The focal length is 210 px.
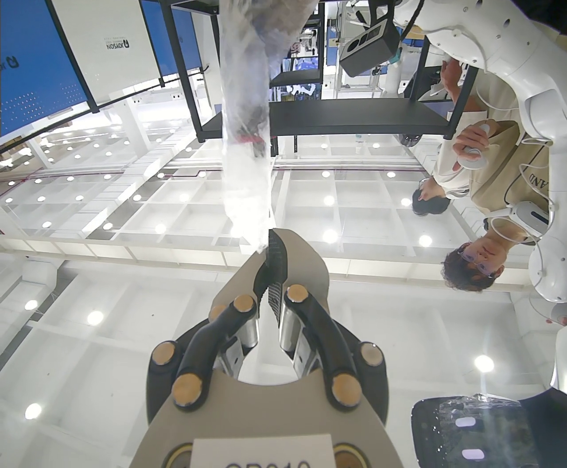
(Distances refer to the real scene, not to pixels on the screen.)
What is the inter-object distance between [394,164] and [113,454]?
7.837m

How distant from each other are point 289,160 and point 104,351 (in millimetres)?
5760

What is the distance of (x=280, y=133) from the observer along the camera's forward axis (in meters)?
0.656

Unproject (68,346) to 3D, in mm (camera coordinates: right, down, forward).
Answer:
(-4094, 2065, 4055)

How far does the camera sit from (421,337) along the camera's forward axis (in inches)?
128.54

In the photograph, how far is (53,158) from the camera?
6363mm

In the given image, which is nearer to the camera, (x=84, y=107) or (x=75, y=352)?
(x=84, y=107)

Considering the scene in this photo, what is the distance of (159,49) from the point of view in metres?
2.340

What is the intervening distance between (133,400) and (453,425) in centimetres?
475.3

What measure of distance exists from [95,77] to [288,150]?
4504mm

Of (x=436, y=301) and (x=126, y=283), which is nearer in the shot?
(x=436, y=301)

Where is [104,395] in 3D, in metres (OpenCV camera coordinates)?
(-2.961, 2.638, 3.574)

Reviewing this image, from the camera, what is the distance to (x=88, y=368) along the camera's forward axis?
3824mm

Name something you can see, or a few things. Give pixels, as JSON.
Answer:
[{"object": "clear plastic strip", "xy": [245, 132]}]

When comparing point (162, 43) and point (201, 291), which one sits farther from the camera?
point (201, 291)

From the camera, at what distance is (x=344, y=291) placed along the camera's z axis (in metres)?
3.823

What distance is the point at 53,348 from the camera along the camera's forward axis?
4.053 m

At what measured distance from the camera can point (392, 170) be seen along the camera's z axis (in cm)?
531.1
